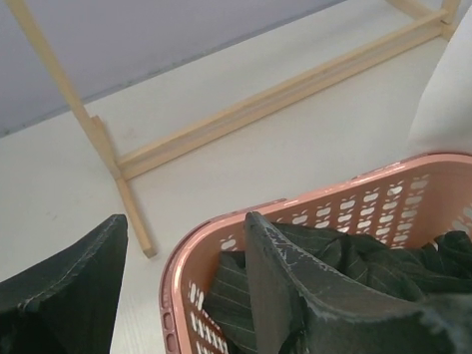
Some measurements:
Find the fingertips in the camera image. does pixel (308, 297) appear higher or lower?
Lower
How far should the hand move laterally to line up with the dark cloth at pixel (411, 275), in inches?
7.2 in to the right
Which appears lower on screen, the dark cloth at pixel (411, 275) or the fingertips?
The dark cloth at pixel (411, 275)
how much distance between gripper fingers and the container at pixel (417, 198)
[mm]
Approx. 291 mm
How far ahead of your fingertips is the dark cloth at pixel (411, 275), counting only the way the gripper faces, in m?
Approx. 0.061 m
